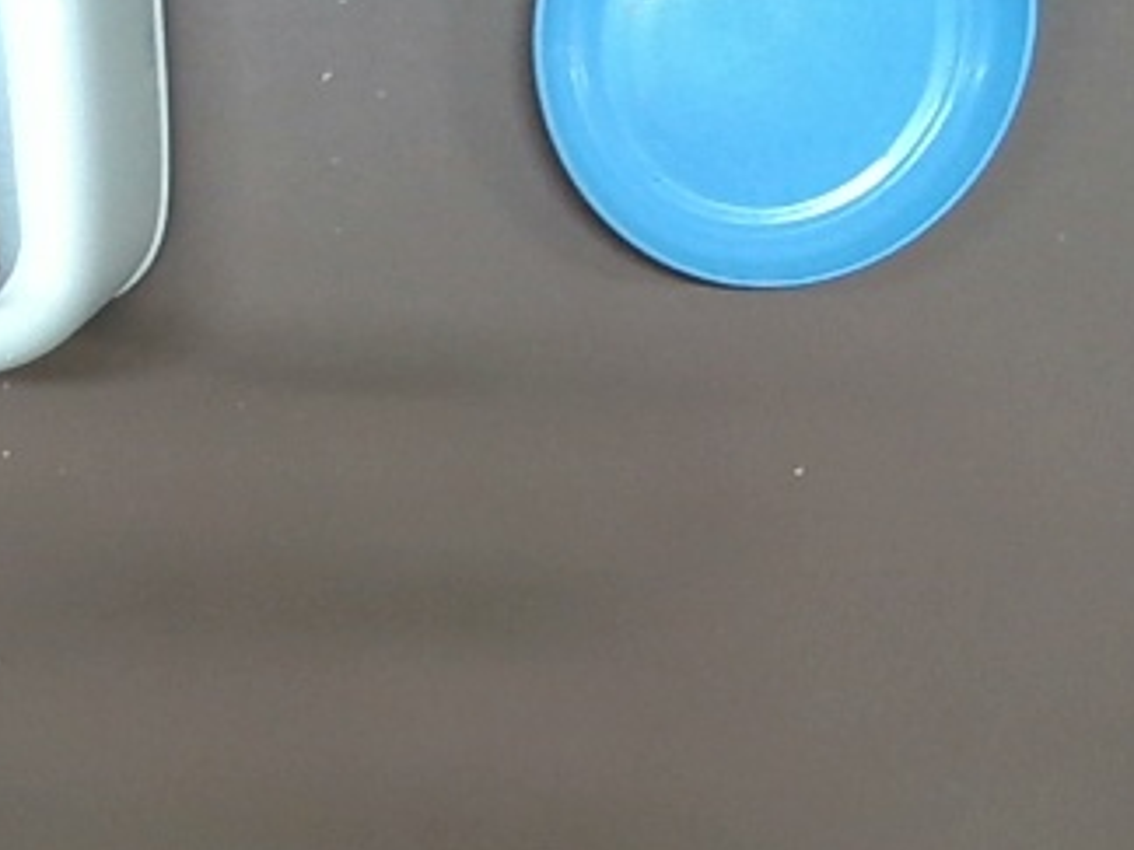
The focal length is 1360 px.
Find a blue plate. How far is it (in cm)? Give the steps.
Position in the image: (785, 29)
Edge pixels: (537, 22), (1034, 22)
Size in pixels = 1034 - 537 = 497 px
Physical size ~ 19.6 cm
Depth = focal length * physical size / size in pixels = 1360 * 19.6 / 497 = 53.6 cm
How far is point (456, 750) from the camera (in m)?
0.652
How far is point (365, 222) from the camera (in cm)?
57.1
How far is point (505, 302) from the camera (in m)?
0.584
